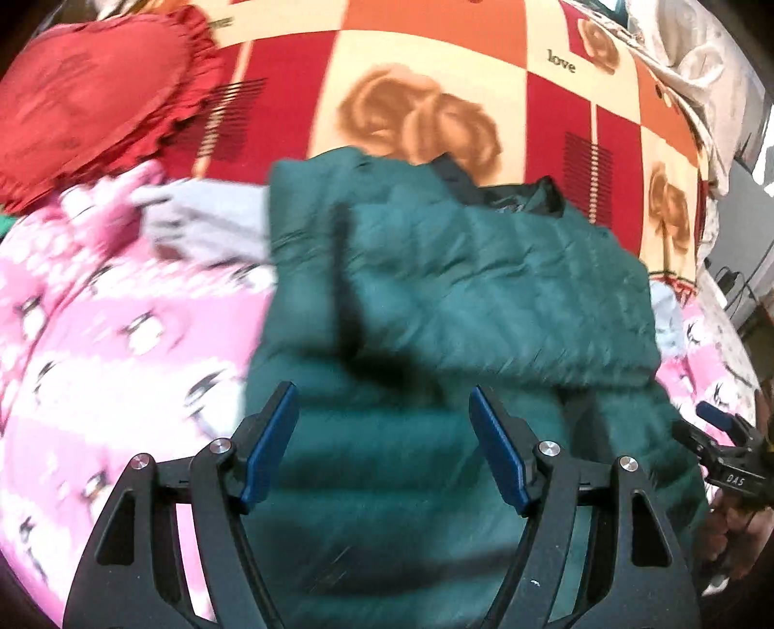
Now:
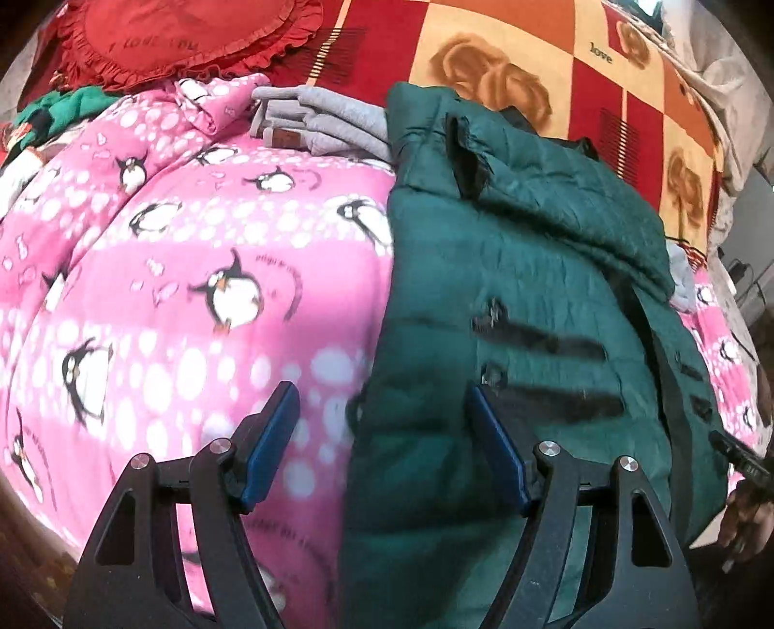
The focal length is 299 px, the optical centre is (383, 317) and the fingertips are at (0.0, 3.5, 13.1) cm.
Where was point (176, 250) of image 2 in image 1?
[64, 439]
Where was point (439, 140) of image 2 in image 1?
[321, 248]
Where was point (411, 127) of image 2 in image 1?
[286, 234]
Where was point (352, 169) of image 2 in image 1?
[226, 299]
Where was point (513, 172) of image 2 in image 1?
[419, 295]
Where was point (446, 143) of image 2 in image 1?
[331, 252]
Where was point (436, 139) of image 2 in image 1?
[317, 247]
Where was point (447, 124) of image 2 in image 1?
[336, 218]
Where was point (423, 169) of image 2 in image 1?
[292, 307]
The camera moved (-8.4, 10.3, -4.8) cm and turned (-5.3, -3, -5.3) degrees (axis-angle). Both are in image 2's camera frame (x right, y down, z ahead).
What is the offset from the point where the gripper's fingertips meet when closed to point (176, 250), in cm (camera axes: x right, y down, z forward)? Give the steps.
Same point in image 1: (64, 439)
Lens distortion: too large to triangulate
Depth by eye ≈ 16.9 cm
Right of the camera ≈ -14.4 cm
Down from the camera ≈ -4.7 cm
Offset = (right, down, depth) - fingertips = (-14.4, -4.7, 16.9) - (0.0, 3.5, 13.1) = (-14.4, -8.2, 3.8) cm
Between the fingers? no
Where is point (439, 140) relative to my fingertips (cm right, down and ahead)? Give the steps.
Same point in image 1: (321, 248)
Lens distortion: too large to triangulate
Depth by eye ≈ 24.9 cm
Right of the camera ≈ 5.4 cm
Down from the camera ≈ -17.1 cm
Offset = (right, down, depth) - fingertips = (5.4, -17.1, 24.9) - (0.0, 3.5, 13.1) = (5.4, -20.6, 11.8) cm
Between the fingers? no
